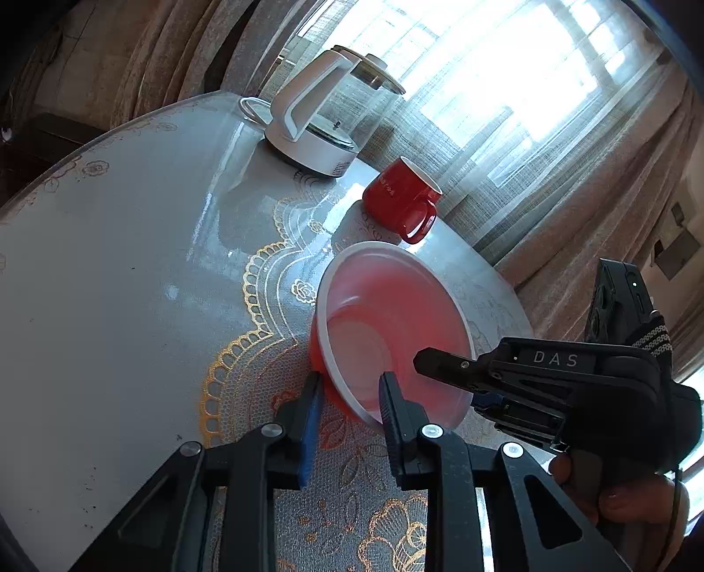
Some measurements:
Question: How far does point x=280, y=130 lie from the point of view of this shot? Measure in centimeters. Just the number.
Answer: 27.7

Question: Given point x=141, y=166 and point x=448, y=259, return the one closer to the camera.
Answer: point x=141, y=166

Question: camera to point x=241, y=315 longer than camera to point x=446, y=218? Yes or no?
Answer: no

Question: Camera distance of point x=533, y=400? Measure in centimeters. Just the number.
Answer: 11.5

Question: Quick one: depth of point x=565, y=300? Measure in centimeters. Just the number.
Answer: 77.7

